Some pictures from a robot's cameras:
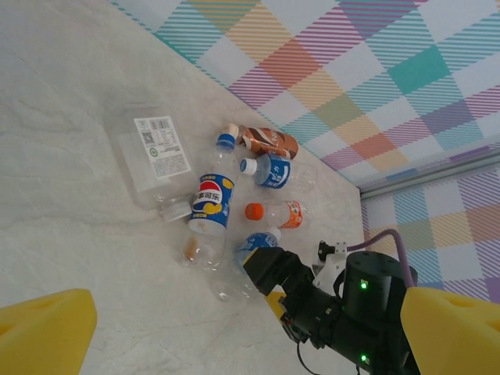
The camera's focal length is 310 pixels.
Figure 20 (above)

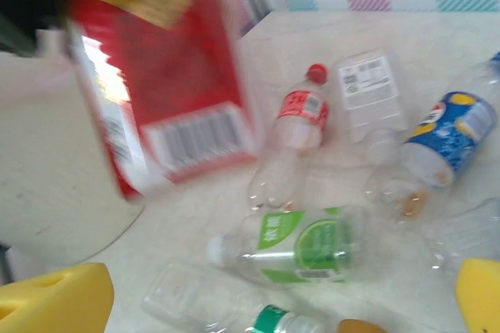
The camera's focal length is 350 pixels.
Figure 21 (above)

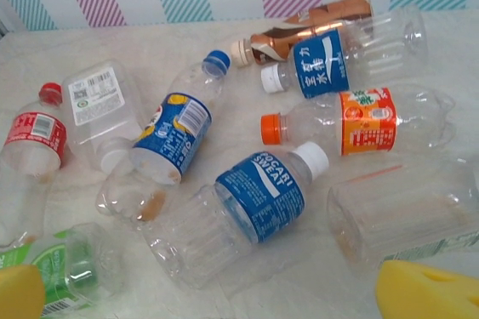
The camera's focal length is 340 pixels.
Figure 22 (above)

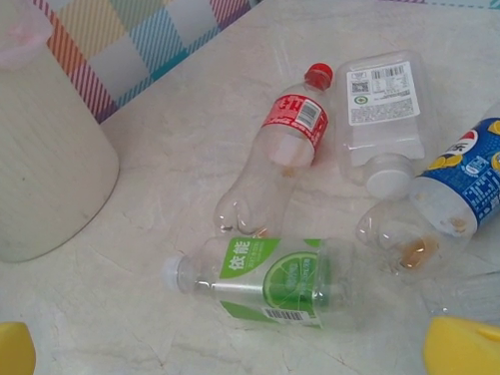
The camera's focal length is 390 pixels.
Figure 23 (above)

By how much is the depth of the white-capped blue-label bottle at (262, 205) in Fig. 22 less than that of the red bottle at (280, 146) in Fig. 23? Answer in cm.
13.2 cm
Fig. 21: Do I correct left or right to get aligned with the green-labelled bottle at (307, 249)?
right
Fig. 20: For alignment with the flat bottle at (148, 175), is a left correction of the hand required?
yes
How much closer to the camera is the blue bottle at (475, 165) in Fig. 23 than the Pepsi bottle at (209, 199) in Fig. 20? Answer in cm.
16.9 cm
